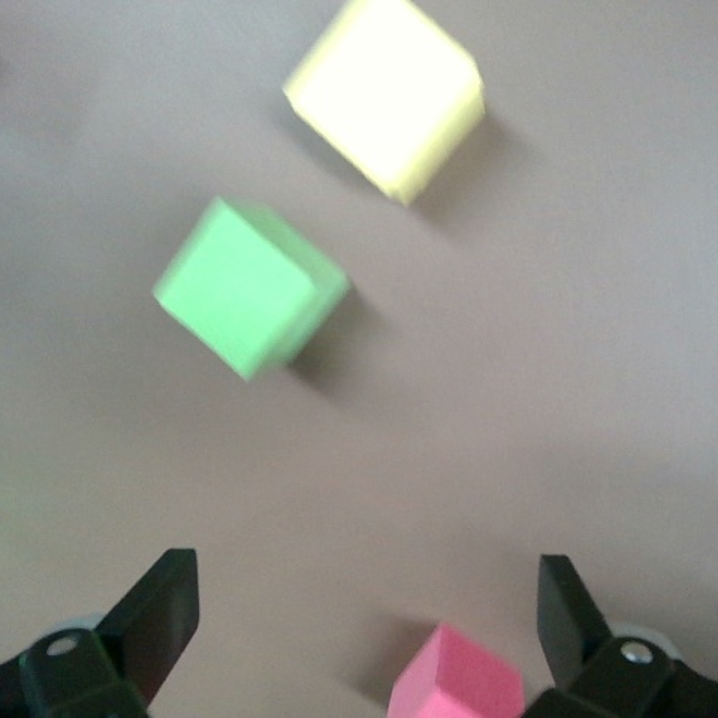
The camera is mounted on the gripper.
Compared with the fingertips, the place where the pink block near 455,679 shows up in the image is lower.
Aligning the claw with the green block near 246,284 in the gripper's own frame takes 6.6 cm left and 9.0 cm up.
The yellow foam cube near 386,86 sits 19.9 cm from the gripper's fingertips.
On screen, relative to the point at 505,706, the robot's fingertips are higher.
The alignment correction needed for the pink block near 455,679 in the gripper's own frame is 3.8 cm right and 12.8 cm down.
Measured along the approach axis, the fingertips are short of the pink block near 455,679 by 14.9 cm.
